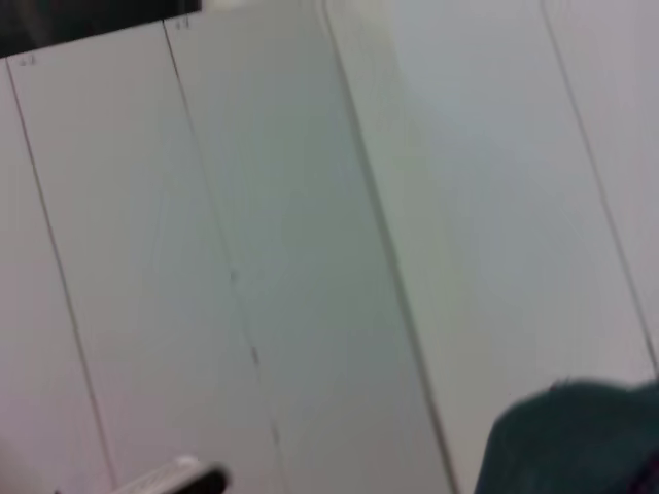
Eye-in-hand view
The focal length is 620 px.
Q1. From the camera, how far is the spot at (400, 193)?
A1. approximately 125 centimetres

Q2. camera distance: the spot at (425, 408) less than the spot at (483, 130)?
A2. no

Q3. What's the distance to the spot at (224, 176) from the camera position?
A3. approximately 146 centimetres

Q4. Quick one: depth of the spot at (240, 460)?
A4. approximately 141 centimetres

